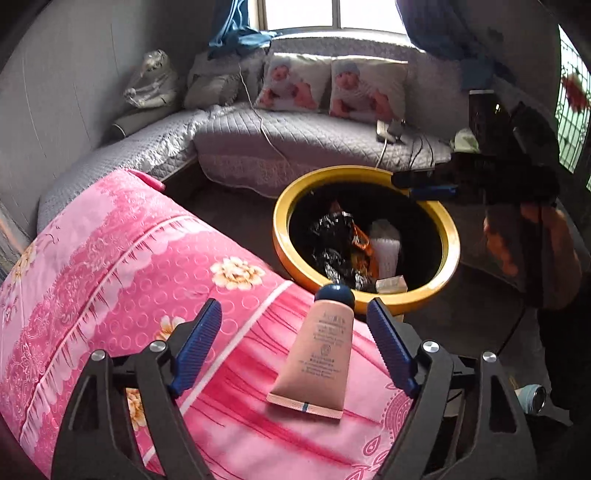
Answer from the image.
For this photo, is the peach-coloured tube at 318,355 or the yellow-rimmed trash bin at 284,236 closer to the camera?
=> The peach-coloured tube is the nearer one.
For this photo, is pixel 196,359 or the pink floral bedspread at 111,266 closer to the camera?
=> Pixel 196,359 is the nearer one.
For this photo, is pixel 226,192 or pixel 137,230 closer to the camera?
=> Pixel 137,230 is the nearer one.
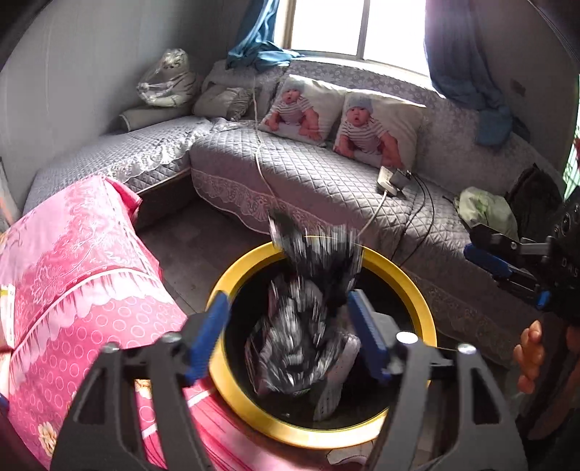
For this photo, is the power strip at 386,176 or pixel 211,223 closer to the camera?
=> The power strip at 386,176 is the nearer one.
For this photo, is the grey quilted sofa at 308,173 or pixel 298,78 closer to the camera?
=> The grey quilted sofa at 308,173 is the nearer one.
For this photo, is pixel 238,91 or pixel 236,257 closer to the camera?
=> Pixel 236,257 is the nearer one.
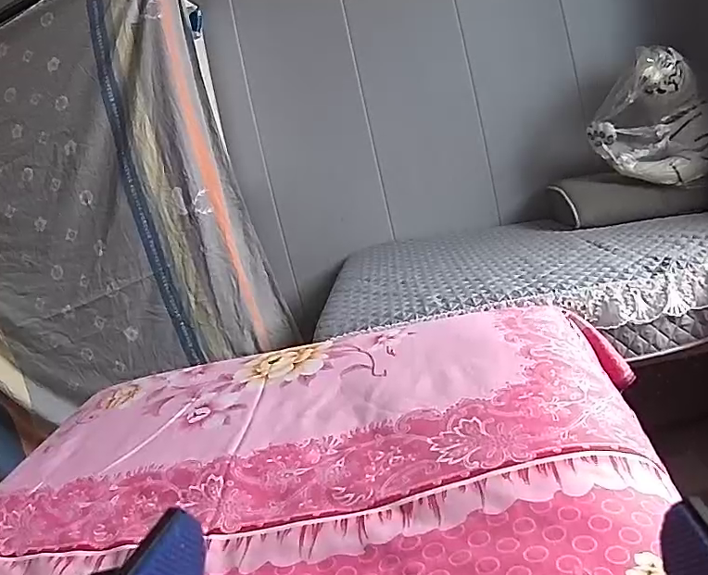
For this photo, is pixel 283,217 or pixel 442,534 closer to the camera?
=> Pixel 442,534 is the nearer one.
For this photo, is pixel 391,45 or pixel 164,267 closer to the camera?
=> Pixel 164,267 is the nearer one.
